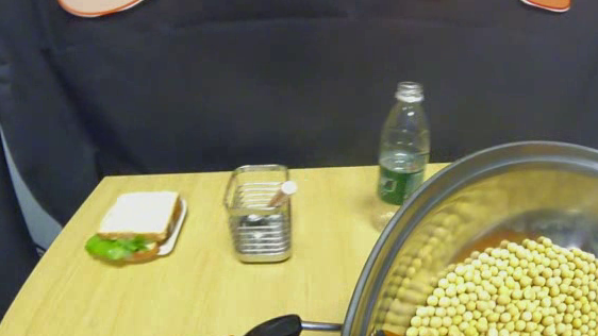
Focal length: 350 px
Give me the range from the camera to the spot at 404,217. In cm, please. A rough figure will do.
14
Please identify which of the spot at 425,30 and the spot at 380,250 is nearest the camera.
spot at 380,250
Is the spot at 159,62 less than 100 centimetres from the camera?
Yes.
